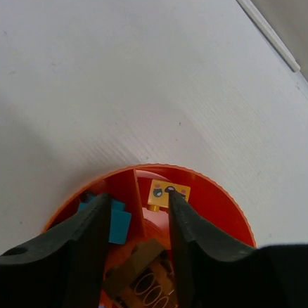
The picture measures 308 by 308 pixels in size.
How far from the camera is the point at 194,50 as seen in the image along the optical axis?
28.6 cm

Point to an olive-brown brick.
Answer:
[142,261]

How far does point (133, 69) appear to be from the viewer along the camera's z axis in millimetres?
265

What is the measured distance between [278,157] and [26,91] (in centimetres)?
26.4

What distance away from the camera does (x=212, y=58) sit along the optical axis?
29.2cm

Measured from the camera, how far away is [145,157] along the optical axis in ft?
0.865

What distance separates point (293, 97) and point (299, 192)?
109 millimetres

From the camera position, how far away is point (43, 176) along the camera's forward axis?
0.772 ft

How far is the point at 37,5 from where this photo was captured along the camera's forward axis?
242 millimetres

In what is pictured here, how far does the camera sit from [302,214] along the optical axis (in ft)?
1.038

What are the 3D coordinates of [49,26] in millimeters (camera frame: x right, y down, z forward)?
(-92, -112, 244)

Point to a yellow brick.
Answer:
[164, 193]

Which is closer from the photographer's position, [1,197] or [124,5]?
[1,197]

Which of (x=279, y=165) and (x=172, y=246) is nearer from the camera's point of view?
(x=172, y=246)

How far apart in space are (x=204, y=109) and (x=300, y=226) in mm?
175

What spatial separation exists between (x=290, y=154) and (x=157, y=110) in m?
0.163

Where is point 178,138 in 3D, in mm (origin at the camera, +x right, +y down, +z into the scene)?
(24, -15, 275)

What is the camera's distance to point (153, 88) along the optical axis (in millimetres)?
270

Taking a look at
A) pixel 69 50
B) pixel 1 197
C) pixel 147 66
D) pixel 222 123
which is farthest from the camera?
pixel 222 123
